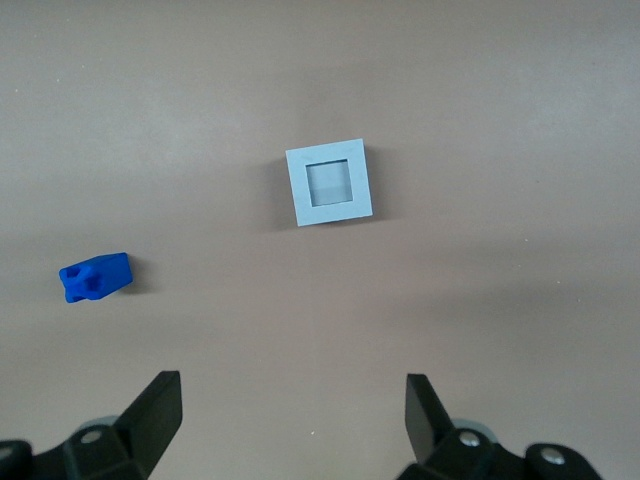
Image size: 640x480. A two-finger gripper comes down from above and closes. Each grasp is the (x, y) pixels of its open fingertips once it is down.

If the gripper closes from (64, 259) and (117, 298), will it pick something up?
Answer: Yes

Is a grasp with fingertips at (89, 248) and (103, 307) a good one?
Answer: Yes

